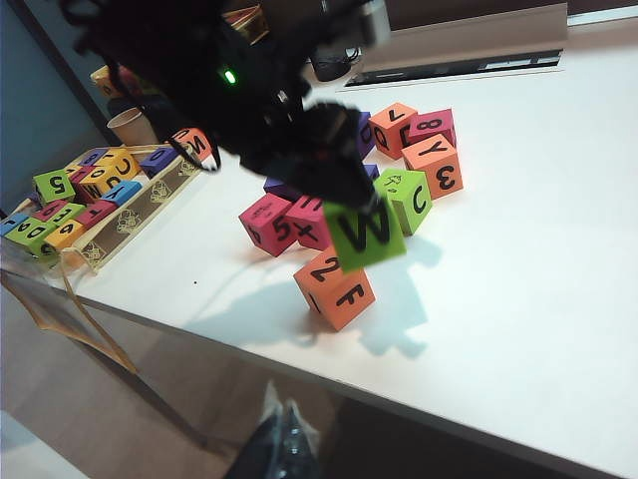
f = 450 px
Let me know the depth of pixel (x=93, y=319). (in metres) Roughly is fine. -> 0.68 metres
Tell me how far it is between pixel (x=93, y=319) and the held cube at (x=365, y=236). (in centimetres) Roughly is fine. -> 52 centimetres
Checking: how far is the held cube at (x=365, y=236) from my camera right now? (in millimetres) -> 338 millimetres
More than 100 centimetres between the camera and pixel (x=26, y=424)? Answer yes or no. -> yes
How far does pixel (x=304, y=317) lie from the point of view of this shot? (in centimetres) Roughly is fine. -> 46 centimetres
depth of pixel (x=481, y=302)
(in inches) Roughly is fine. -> 16 inches
